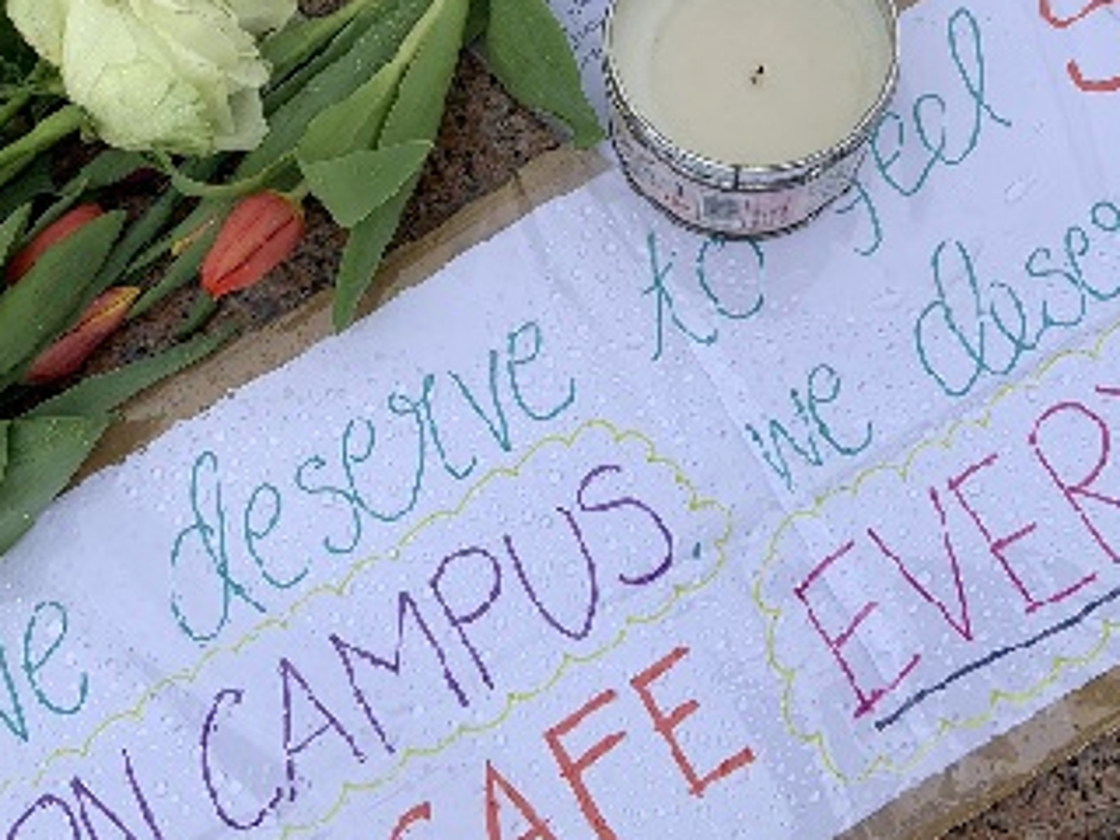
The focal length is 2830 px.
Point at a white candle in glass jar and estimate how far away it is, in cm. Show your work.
Position in the image: (750, 36)
Opposite edges: (610, 15), (890, 61)
Apparent size = √((890 − 610)² + (61 − 15)²) = 284 px
Physical size ≈ 7.5 cm
Depth = focal length × physical size / apparent size = 2830 × 7.5 / 284 = 74.7 cm
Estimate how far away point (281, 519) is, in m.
0.78
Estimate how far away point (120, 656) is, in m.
0.77
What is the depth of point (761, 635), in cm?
76.8
